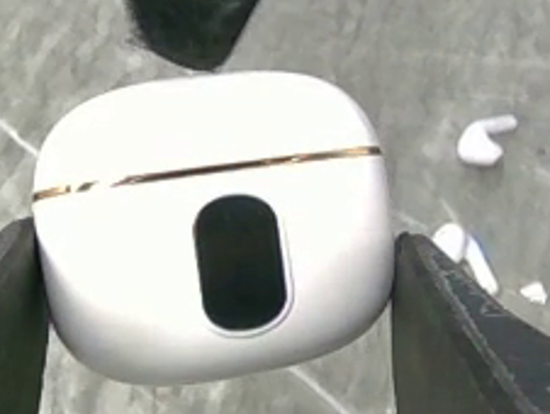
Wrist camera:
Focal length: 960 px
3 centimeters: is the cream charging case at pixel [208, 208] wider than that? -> Yes
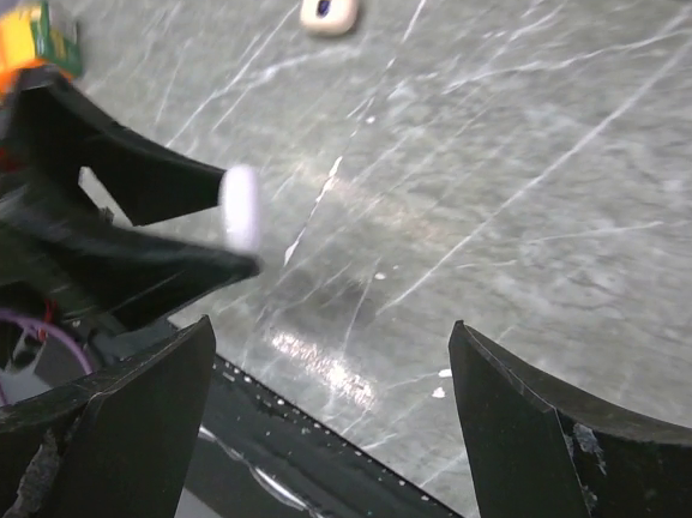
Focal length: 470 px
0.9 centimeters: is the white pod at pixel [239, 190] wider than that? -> Yes
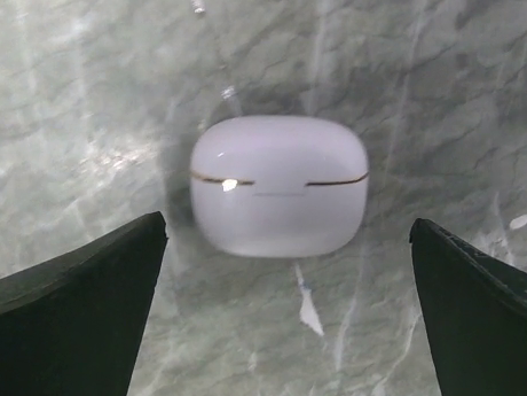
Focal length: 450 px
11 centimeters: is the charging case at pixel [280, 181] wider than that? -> No
